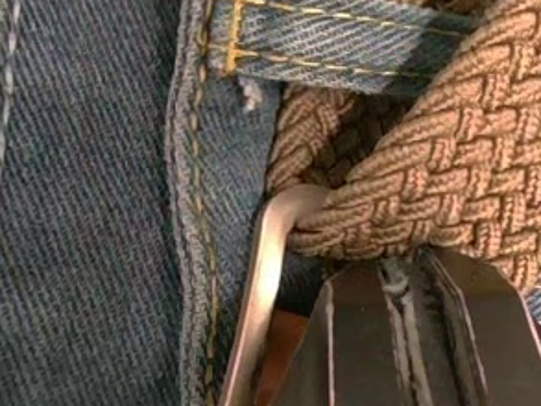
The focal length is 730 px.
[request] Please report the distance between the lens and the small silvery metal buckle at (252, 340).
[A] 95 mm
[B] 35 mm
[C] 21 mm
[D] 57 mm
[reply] A
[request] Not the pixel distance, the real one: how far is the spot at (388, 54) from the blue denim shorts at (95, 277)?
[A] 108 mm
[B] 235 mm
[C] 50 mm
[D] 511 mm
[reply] C
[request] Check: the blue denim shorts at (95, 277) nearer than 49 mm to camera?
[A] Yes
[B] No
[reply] B
